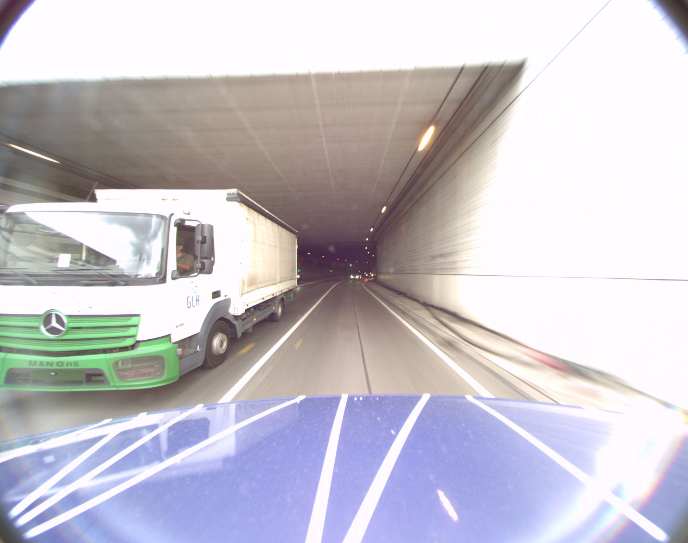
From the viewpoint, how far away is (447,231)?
25.8 ft

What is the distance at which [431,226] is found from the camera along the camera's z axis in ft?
31.0

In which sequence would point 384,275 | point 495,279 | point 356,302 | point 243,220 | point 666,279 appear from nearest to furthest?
point 666,279 → point 243,220 → point 495,279 → point 356,302 → point 384,275

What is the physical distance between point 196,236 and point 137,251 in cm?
199

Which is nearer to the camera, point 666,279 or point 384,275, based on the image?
point 666,279

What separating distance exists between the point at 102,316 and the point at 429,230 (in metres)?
9.55

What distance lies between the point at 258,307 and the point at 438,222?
676cm

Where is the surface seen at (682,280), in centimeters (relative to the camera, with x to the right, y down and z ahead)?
(323, 6, 231)

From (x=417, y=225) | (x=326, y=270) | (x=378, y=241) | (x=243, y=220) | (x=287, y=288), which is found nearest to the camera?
(x=243, y=220)

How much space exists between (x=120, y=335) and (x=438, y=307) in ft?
27.9

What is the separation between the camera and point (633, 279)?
2.73 meters

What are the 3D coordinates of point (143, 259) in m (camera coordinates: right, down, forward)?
(-3.54, -0.25, 4.23)

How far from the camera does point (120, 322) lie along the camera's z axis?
271 cm

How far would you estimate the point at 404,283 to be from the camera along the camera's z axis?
1418 cm

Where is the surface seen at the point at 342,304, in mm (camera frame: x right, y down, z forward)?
(-127, 1468, 11809)

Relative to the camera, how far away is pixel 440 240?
338 inches

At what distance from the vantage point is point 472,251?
6340 millimetres

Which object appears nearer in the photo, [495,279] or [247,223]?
[247,223]

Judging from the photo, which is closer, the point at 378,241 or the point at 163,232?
the point at 163,232

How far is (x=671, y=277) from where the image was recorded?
94.5 inches

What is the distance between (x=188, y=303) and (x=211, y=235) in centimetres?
121

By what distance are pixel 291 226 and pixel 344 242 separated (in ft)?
42.8

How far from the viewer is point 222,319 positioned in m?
4.17
